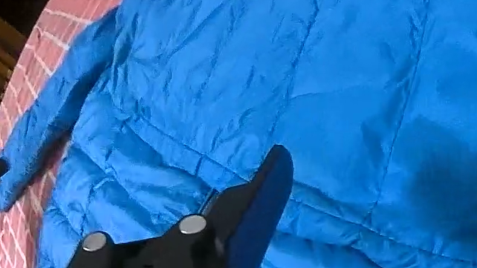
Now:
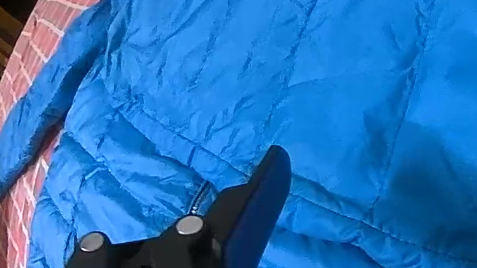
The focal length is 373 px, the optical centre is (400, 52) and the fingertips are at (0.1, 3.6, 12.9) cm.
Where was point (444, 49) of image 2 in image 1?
[437, 61]
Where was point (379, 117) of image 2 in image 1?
[376, 127]
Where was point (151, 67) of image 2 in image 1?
[157, 81]
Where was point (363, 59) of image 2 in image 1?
[360, 73]
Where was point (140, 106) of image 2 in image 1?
[147, 118]
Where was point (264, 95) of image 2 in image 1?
[267, 107]
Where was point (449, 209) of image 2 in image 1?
[444, 212]
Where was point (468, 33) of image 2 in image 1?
[459, 46]
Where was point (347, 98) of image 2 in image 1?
[345, 110]
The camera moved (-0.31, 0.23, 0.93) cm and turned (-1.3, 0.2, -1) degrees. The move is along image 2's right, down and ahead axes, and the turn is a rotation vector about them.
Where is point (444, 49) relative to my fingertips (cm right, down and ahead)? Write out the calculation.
Same point in image 1: (437, 61)
Lens distortion: small
Corrected for the turn = (437, 61) rotated by (1.3, -0.2, 1) degrees = (436, 53)
Shift in x = 436 − 444 = -8 px, too small to triangulate
Depth by eye ≈ 17.5 cm
Right of the camera = (x − centre x) × depth / focal length = (444 − 400) × 17.5 / 373 = 2.1 cm
Down from the camera = (y − centre y) × depth / focal length = (49 − 52) × 17.5 / 373 = -0.1 cm
From the fingertips = (right, down, depth) − fingertips = (2.1, -0.1, 17.5) − (0.1, 3.6, 12.9) = (2.0, -3.7, 4.6) cm
Between the fingers? no
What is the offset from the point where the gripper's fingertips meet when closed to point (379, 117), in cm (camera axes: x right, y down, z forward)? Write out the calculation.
Same point in image 1: (376, 127)
Lens distortion: small
Corrected for the turn = (376, 127) rotated by (1.3, -0.2, 1) degrees = (374, 118)
Shift in x = 374 − 379 = -5 px, too small to triangulate
Depth by eye ≈ 16.4 cm
Right of the camera = (x − centre x) × depth / focal length = (379 − 400) × 16.4 / 373 = -0.9 cm
Down from the camera = (y − centre y) × depth / focal length = (117 − 52) × 16.4 / 373 = 2.9 cm
From the fingertips = (right, down, depth) − fingertips = (-0.9, 2.9, 16.4) − (0.1, 3.6, 12.9) = (-1.0, -0.7, 3.5) cm
Between the fingers? no
